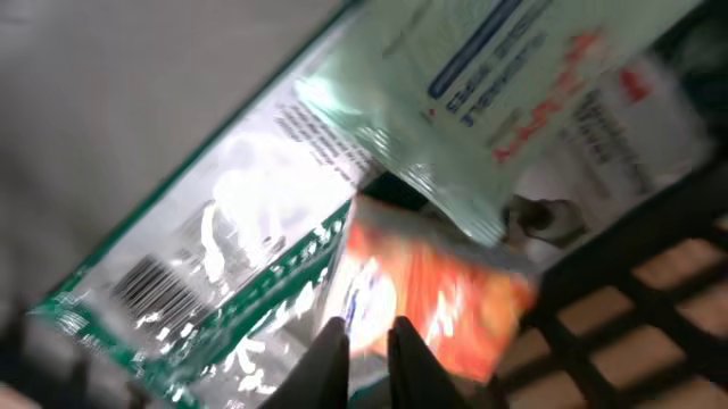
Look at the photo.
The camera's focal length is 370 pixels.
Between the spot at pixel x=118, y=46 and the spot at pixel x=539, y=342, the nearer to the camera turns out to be the spot at pixel x=118, y=46.
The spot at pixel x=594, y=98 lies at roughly 133 mm from the camera.
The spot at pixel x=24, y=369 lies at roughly 173 mm from the camera.
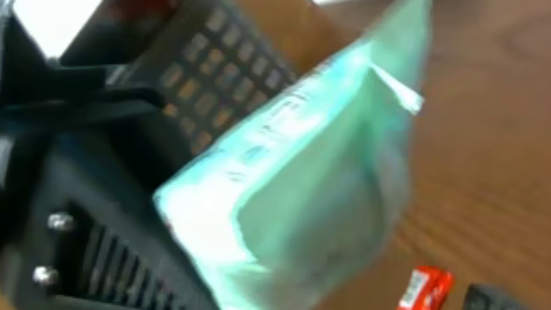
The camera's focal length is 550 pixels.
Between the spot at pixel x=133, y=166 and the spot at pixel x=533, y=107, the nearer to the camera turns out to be the spot at pixel x=133, y=166.
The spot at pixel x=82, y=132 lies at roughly 165 mm from the camera.
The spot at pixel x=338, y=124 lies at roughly 122 mm from the camera.
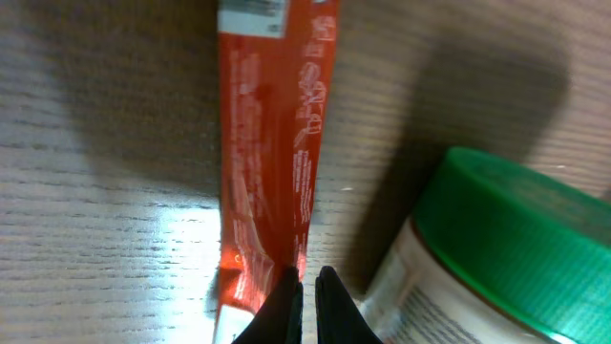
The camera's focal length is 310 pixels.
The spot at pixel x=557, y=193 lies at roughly 89 mm from the camera.
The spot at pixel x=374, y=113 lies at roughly 94 mm from the camera.
